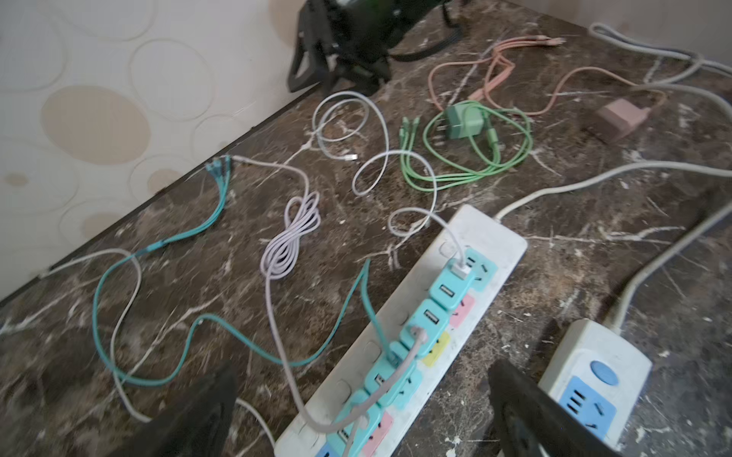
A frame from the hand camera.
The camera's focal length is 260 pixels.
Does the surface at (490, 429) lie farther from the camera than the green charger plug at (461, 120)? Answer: no
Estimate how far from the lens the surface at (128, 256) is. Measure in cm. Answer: 36.5
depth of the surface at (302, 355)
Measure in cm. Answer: 27.7
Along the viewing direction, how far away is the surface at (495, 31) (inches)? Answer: 18.8
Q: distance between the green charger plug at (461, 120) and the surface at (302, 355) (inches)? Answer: 13.7
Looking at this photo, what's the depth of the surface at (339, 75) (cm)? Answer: 28.1
